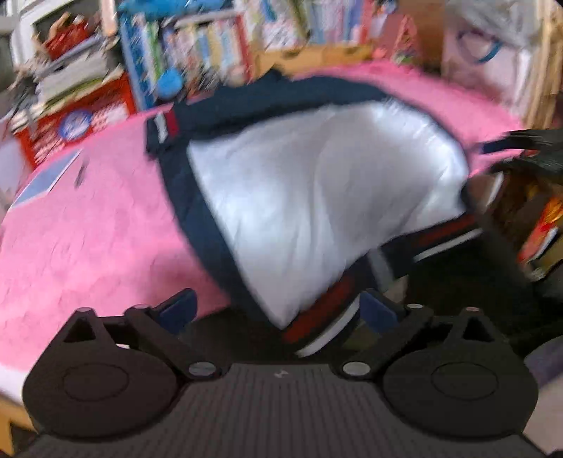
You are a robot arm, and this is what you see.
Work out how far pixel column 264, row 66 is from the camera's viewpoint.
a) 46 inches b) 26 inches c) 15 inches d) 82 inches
b)
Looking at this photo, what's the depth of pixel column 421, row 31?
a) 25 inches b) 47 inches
a)
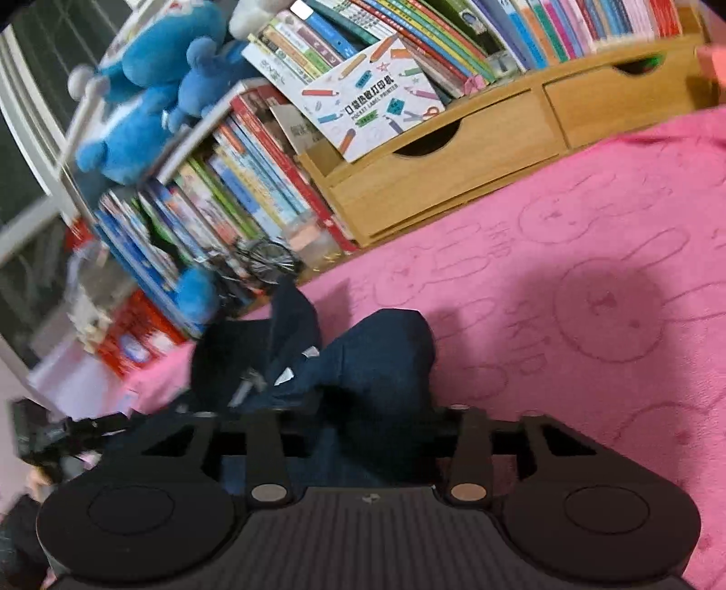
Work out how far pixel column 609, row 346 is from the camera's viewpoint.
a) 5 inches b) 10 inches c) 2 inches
a)
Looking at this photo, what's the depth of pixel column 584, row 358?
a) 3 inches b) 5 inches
b)
